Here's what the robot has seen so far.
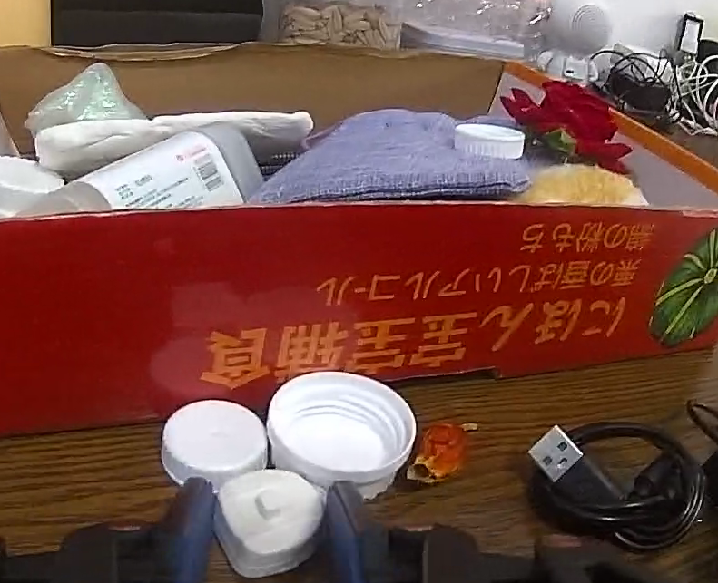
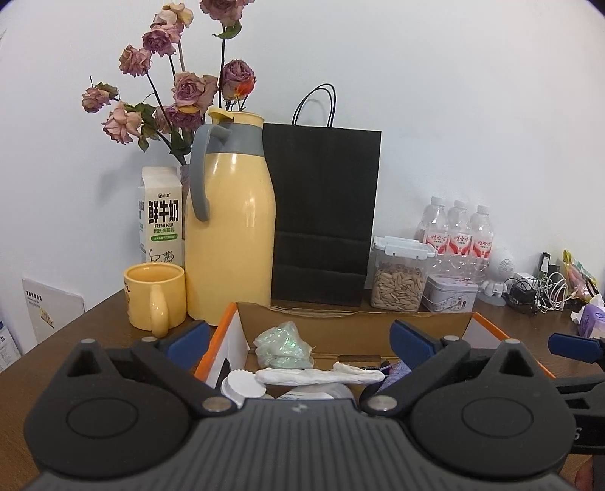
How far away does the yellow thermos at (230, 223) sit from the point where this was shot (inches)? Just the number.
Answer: 14.6
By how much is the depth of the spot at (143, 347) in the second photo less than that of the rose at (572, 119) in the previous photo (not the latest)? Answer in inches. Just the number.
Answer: 7.7
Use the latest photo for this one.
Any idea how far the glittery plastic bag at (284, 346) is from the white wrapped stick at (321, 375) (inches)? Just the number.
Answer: 2.7
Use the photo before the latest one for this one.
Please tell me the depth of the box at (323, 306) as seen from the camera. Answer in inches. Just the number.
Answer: 7.4
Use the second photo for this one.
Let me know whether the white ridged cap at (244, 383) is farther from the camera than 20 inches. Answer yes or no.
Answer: no
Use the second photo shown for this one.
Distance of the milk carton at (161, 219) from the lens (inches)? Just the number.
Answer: 17.9
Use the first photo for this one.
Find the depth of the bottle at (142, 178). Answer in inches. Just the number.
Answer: 8.0
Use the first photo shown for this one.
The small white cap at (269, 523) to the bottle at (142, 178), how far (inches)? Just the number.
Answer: 4.5
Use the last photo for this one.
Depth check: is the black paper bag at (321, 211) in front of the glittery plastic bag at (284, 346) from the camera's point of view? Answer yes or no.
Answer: no
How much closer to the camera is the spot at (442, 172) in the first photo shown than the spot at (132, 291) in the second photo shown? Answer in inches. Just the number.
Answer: 3.5
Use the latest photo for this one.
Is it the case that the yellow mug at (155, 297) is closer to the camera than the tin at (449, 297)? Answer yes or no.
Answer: yes
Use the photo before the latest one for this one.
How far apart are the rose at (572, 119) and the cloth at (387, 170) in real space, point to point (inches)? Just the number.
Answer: 3.7
